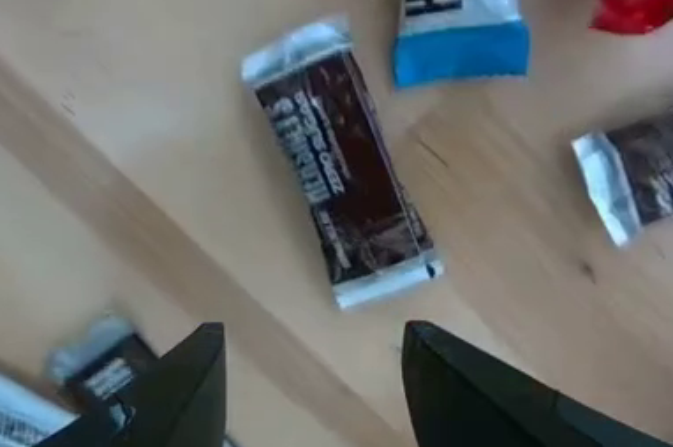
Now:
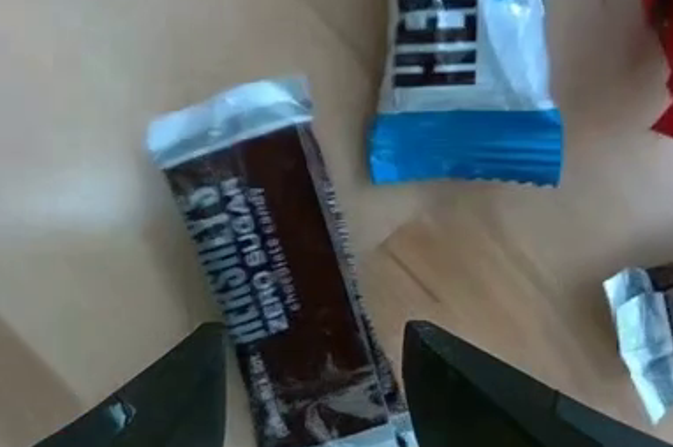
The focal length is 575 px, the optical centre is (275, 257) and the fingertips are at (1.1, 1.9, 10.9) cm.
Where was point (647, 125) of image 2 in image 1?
[587, 24]
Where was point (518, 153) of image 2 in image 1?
[497, 55]
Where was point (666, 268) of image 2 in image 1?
[622, 129]
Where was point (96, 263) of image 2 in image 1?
[211, 155]
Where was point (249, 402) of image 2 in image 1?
[321, 246]
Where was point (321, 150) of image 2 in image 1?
[359, 67]
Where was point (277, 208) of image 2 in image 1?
[331, 109]
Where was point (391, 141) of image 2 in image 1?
[408, 56]
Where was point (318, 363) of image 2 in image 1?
[366, 214]
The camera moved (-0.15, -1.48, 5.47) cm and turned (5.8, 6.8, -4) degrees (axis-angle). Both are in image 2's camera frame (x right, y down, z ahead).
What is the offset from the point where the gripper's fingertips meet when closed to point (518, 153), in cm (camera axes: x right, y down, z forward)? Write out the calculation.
Match in image 1: (497, 55)
Lens distortion: small
Without the rotation = (497, 55) rotated by (-5.8, -6.8, 4) degrees = (427, 137)
Shift in x = 427 − 518 = -91 px
Pixels from centre = 427 − 275 = 152 px
Depth = (focal length × move right − pixels from centre × move ahead) / shift = (575 × (-0.15) − 152 × 5.47) / (-91) = (-86.25 − 831.44) / (-91) = -917.69 / (-91) = 10.1 cm
Right of the camera = (x − centre x) × depth / focal length = (518 − 275) × 10.1 / 575 = 4.3 cm
Down from the camera = (y − centre y) × depth / focal length = (153 − 257) × 10.1 / 575 = -1.8 cm
From the fingertips = (right, down, depth) − fingertips = (4.3, -1.8, 10.1) − (1.1, 1.9, 10.9) = (3.2, -3.7, -0.8) cm
Between the fingers? no
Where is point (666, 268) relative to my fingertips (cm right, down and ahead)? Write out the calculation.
Match in image 1: (622, 129)
Lens distortion: small
Without the rotation = (622, 129) rotated by (-5.8, -6.8, 4) degrees = (536, 215)
Shift in x = 536 − 666 = -130 px
Pixels from centre = 536 − 275 = 261 px
Depth = (focal length × move right − pixels from centre × move ahead) / shift = (575 × (-0.15) − 261 × 5.47) / (-130) = (-86.25 − 1427.67) / (-130) = -1513.92 / (-130) = 11.6 cm
Right of the camera = (x − centre x) × depth / focal length = (666 − 275) × 11.6 / 575 = 7.9 cm
Down from the camera = (y − centre y) × depth / focal length = (268 − 257) × 11.6 / 575 = 0.2 cm
From the fingertips = (right, down, depth) − fingertips = (7.9, 0.2, 11.6) − (1.1, 1.9, 10.9) = (6.8, -1.7, 0.7) cm
Between the fingers? no
